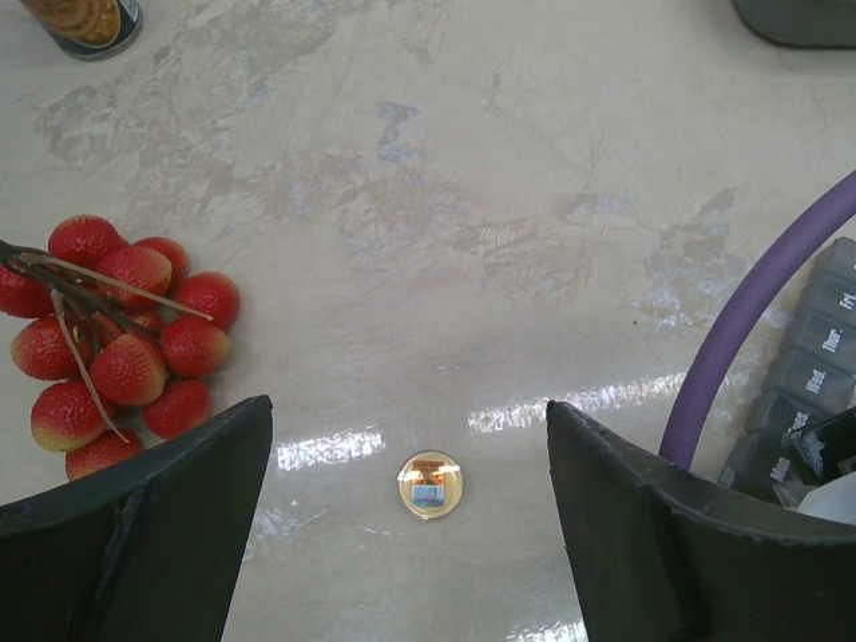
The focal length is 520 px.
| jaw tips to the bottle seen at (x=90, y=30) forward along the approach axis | 0.361 m |
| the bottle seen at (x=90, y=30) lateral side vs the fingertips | left |
